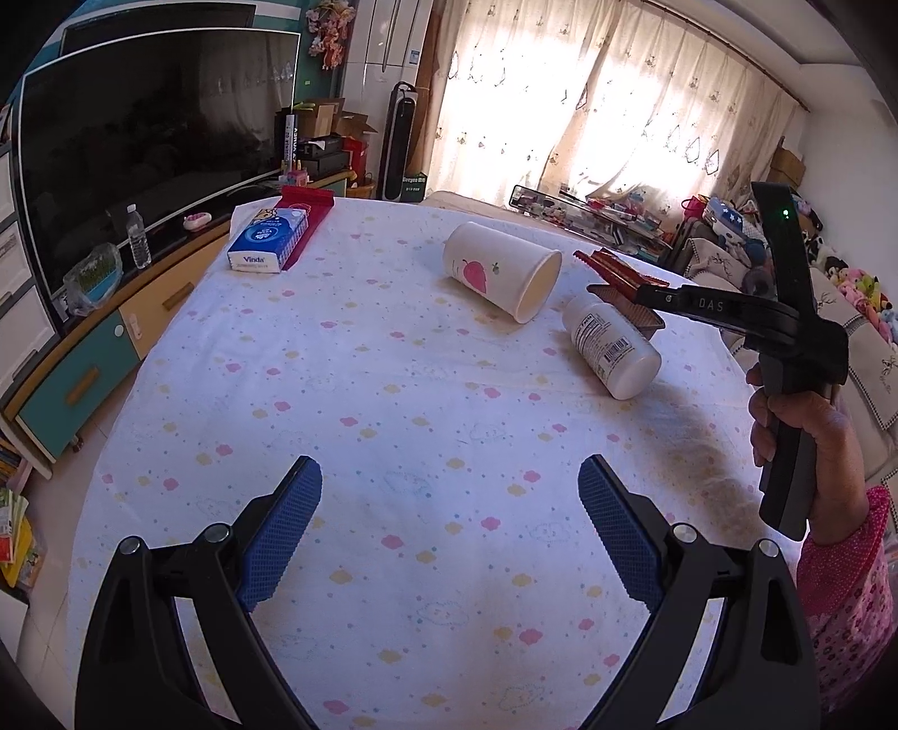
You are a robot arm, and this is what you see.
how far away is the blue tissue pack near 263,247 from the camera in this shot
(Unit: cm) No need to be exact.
26 centimetres

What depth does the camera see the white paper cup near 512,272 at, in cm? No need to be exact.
25 centimetres

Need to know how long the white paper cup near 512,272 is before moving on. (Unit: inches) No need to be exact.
4 inches

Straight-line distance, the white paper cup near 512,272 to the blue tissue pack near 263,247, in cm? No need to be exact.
21 centimetres

